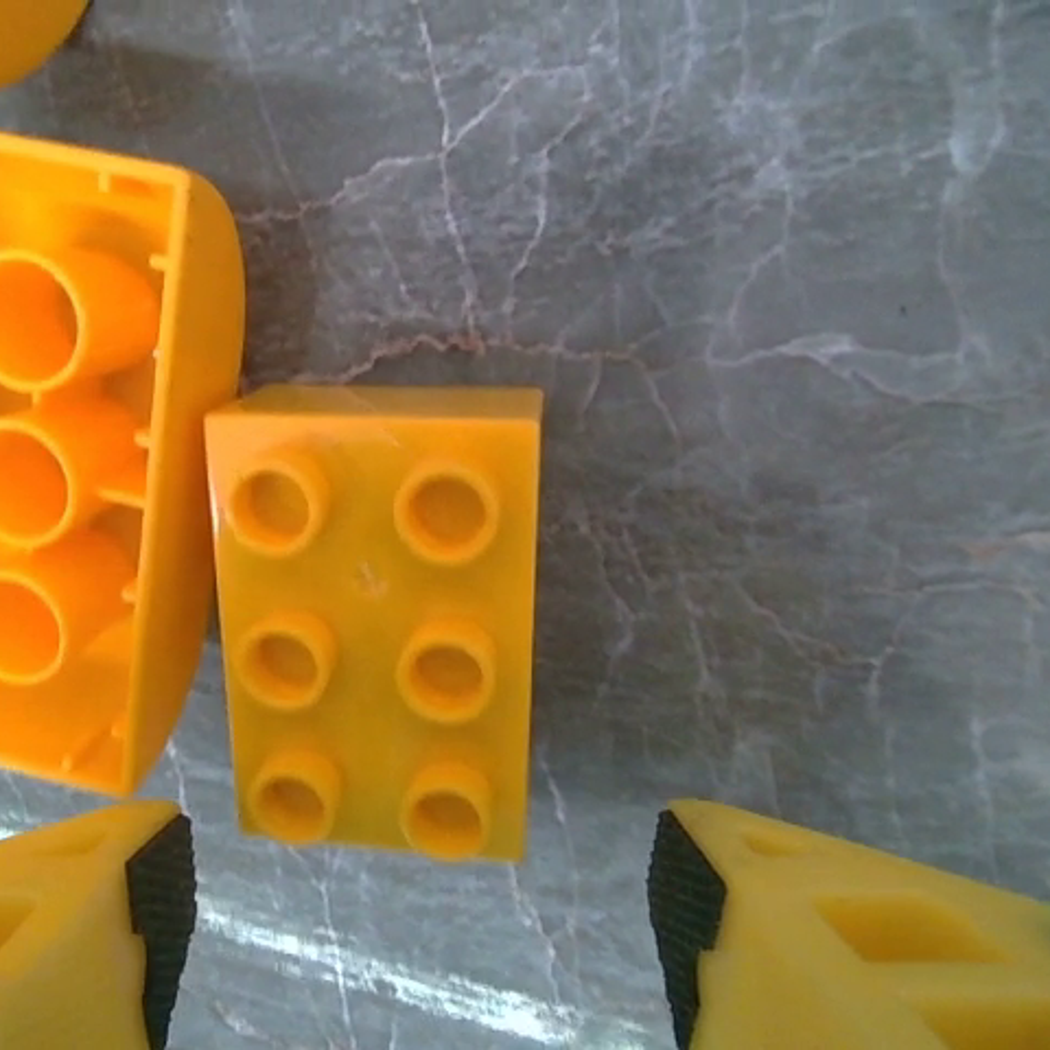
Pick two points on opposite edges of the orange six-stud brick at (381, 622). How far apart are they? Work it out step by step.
Physical size ≈ 3.1 cm
Edge pixels: (221, 621), (534, 624)
Size in the image = √((534 - 221)² + (624 - 621)²) = 313 px
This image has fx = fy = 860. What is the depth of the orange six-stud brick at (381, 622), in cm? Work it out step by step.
Distance = focal length × physical size / size in the image = 860 × 3.1 / 313 = 8.5 cm
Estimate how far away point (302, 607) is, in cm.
8.5
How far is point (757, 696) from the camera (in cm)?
10.0
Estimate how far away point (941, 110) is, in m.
0.08
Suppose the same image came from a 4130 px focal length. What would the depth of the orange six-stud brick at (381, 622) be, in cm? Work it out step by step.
Distance = focal length × physical size / size in the image = 4130 × 3.1 / 313 = 40.9 cm
